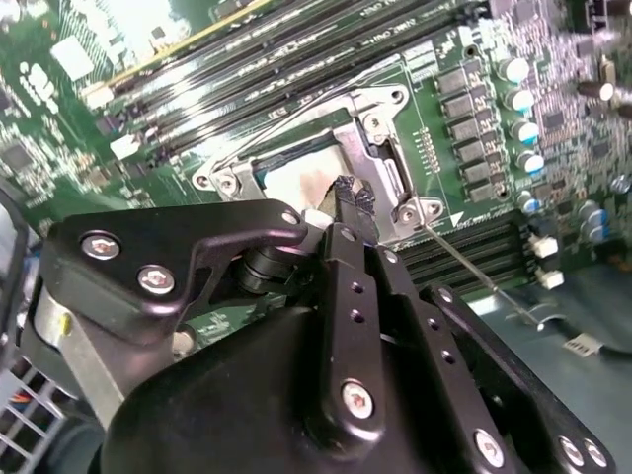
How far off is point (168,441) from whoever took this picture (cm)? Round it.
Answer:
5 cm
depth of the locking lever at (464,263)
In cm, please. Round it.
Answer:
20 cm
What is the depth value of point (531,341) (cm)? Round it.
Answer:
18 cm
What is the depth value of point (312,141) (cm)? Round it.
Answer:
17 cm
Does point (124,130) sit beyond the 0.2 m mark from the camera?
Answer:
no
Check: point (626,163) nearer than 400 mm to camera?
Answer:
yes
